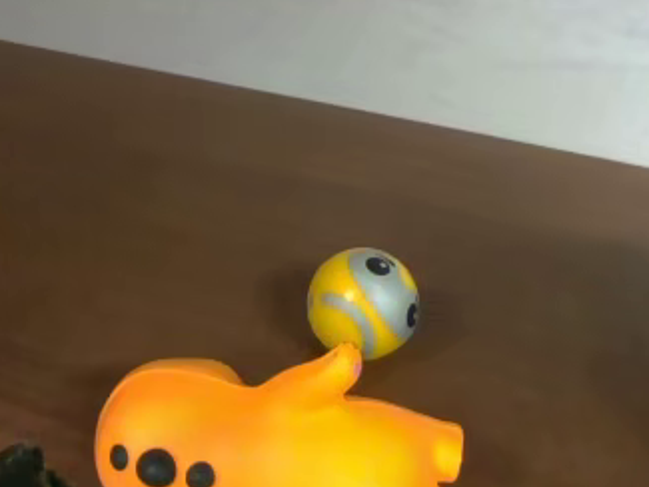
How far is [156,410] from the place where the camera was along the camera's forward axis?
9.03 inches

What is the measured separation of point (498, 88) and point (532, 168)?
0.273 ft

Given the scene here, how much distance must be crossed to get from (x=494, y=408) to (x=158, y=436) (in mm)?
173

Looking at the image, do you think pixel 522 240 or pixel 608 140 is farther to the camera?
pixel 608 140

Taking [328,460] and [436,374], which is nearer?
[328,460]

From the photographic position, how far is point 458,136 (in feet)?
1.93

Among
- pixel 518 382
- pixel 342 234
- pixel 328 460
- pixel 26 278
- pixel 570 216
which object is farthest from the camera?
pixel 570 216

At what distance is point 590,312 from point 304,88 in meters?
0.35

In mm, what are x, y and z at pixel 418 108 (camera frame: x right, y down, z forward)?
(89, -126, 604)

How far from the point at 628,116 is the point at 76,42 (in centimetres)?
52.9

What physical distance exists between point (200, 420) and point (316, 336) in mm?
134

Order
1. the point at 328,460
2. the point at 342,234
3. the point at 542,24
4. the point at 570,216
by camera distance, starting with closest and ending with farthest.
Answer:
the point at 328,460, the point at 342,234, the point at 570,216, the point at 542,24

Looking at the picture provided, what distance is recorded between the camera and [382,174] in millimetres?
515

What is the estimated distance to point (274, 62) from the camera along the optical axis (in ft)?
2.02

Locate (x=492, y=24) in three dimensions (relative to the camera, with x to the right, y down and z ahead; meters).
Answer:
(0.145, -0.188, 0.549)

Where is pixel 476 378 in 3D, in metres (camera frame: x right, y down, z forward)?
(0.080, 0.071, 0.337)

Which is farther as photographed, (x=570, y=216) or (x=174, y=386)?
(x=570, y=216)

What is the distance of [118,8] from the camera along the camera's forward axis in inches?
24.67

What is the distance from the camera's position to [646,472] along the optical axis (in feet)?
0.97

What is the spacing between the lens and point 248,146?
1.747ft

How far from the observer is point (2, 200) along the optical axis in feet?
1.43

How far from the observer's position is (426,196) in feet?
1.61

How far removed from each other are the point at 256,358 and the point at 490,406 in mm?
122
